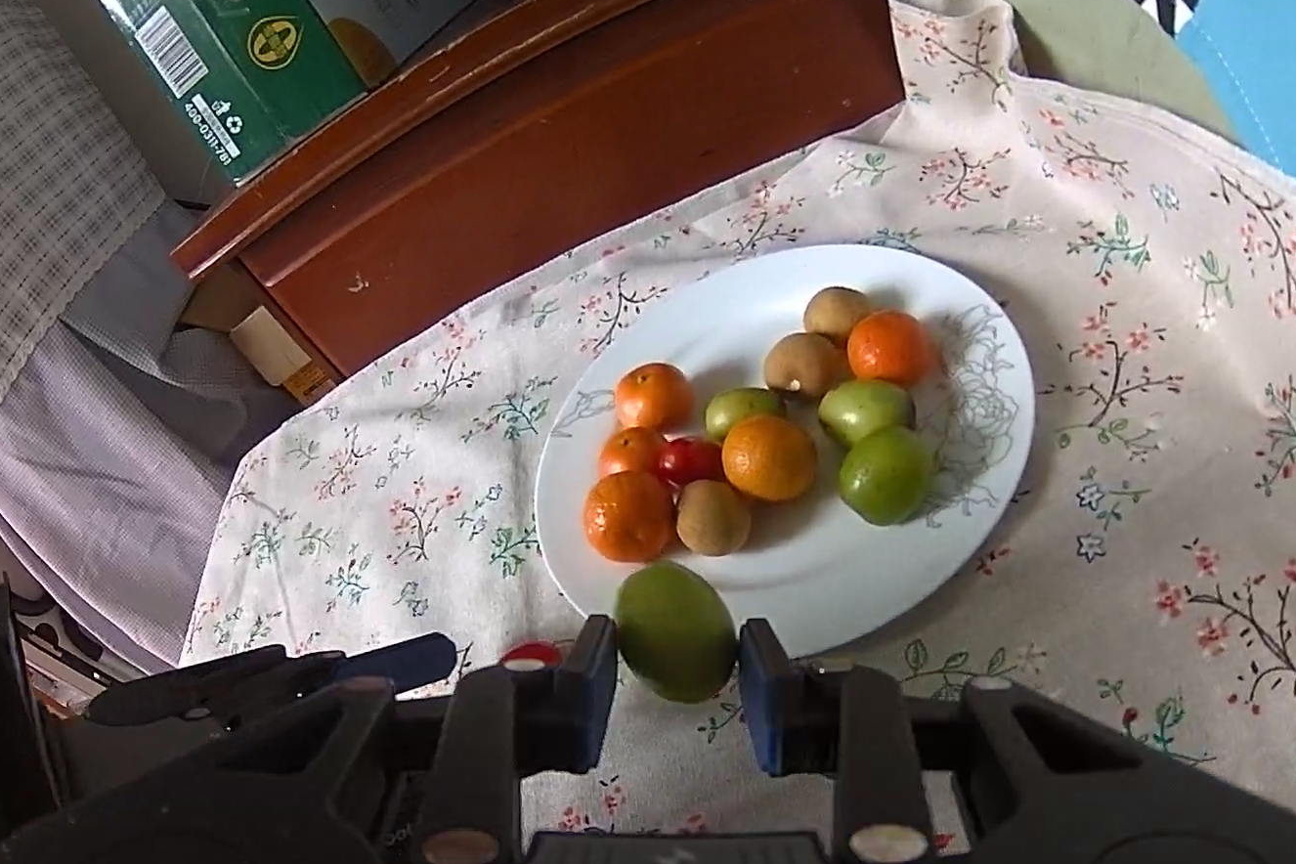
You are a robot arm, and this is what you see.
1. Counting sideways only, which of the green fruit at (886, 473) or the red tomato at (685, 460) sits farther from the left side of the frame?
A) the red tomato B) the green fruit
B
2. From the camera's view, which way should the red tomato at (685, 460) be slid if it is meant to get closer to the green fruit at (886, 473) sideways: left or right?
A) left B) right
B
